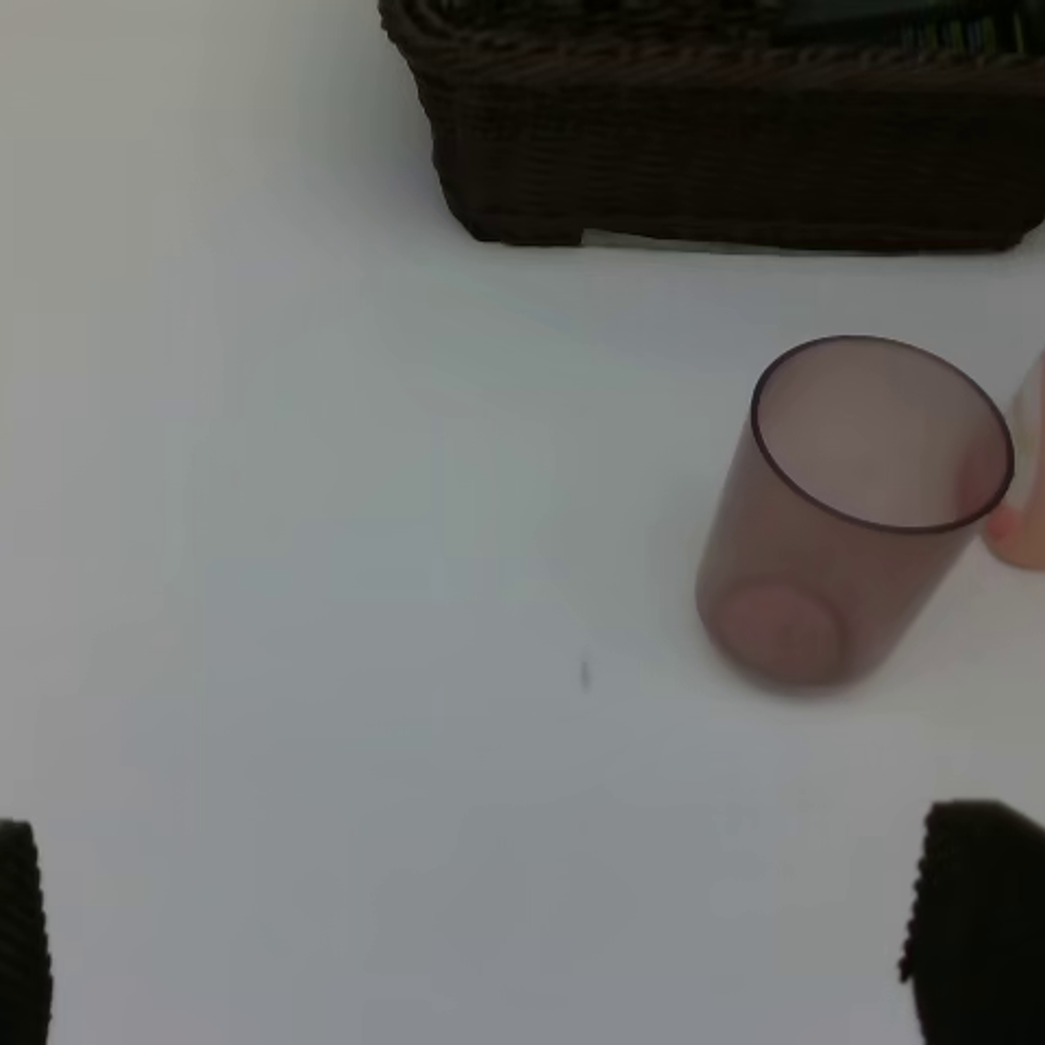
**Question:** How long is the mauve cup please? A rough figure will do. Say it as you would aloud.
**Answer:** eleven centimetres

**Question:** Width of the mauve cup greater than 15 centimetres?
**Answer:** no

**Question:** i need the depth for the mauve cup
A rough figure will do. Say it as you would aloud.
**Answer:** forty-one centimetres

